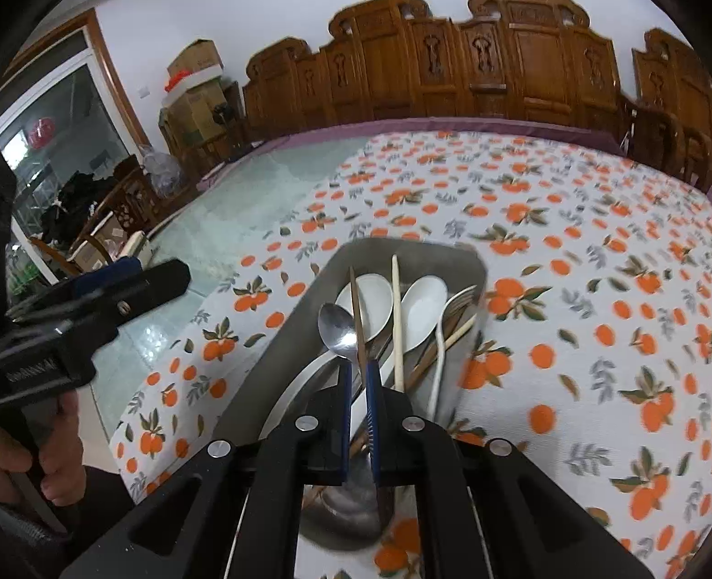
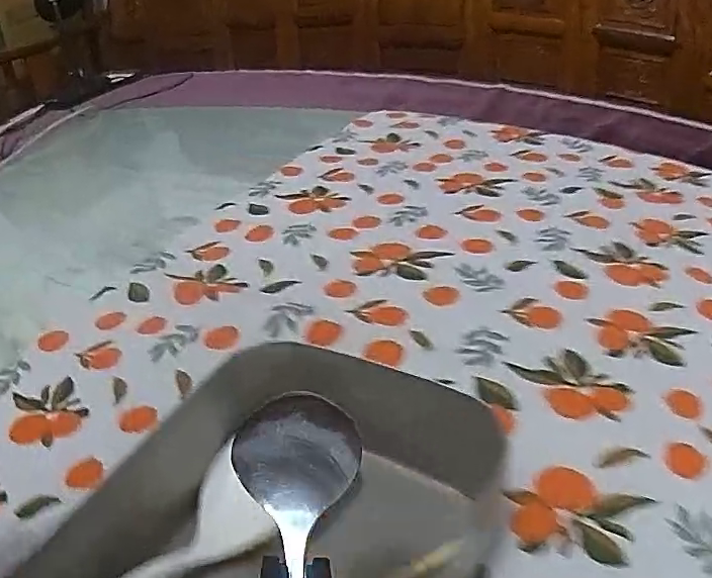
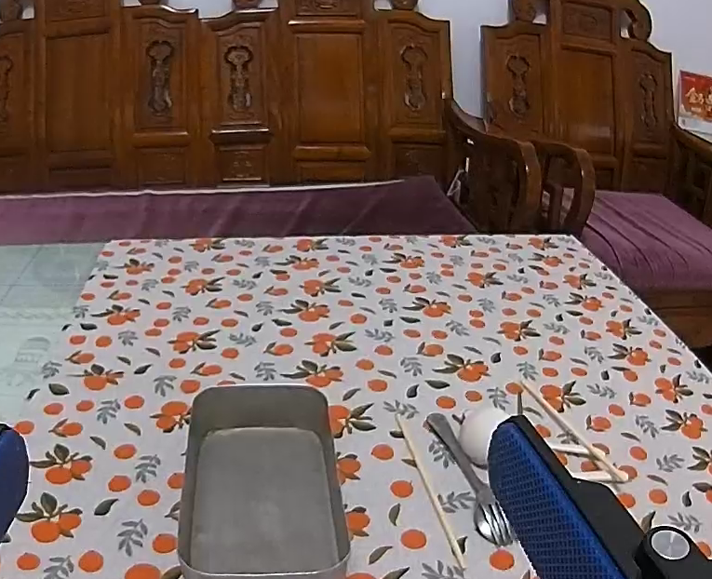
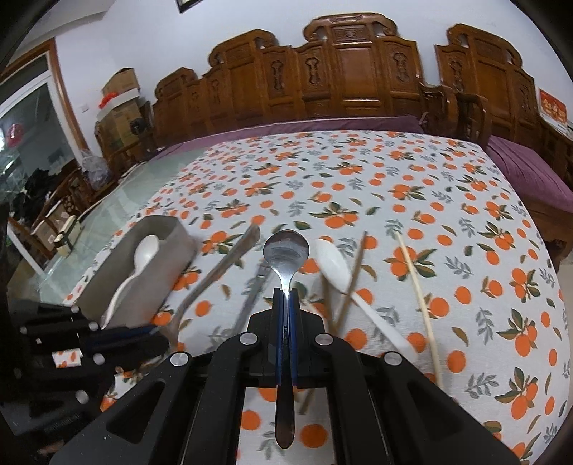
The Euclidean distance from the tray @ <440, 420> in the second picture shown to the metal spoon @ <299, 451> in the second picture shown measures 10.9 cm.
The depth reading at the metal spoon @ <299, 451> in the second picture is 13.5 cm.
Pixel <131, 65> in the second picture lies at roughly 178.0 cm from the camera.
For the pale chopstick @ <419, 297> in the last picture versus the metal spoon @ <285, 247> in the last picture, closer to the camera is the metal spoon.
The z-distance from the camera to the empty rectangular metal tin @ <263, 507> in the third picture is 45.6 cm.
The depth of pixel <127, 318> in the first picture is 8.6 cm.
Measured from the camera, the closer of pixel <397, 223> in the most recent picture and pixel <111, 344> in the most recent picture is pixel <111, 344> in the most recent picture.
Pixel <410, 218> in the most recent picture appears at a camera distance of 25.4 cm.
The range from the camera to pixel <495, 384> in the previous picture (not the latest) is 63.1 cm.
